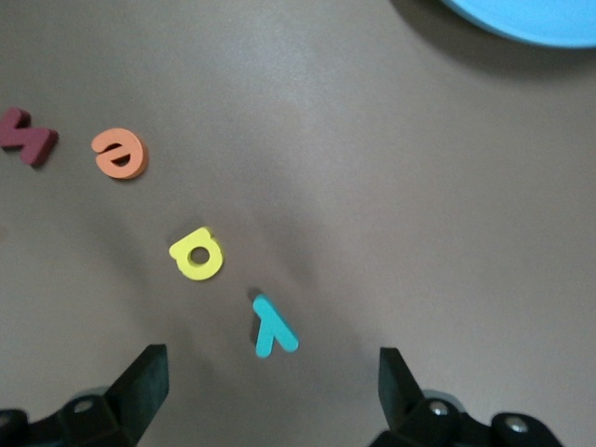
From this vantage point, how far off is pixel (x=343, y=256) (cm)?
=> Its depth is about 20.1 centimeters.
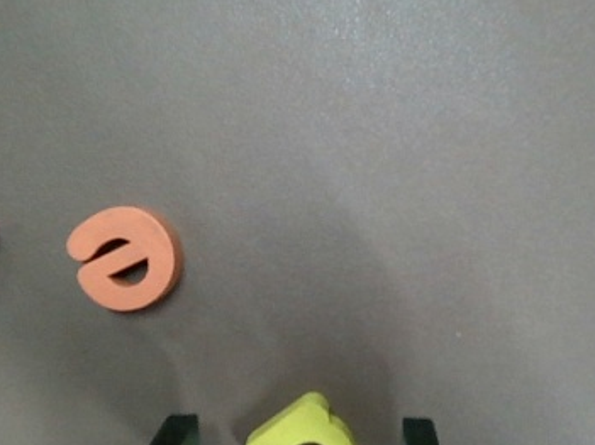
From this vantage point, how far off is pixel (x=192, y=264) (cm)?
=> Its depth is about 16.8 centimeters.
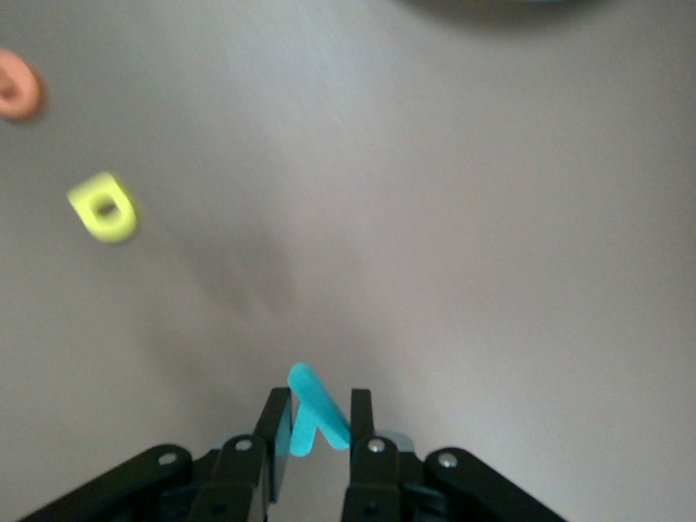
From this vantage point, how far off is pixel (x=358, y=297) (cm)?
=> Its depth is about 22.2 centimeters.
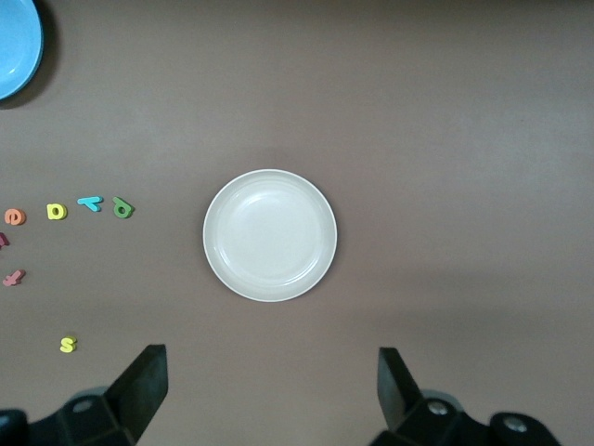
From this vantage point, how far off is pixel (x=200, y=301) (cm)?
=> Its depth is about 56.9 centimeters.
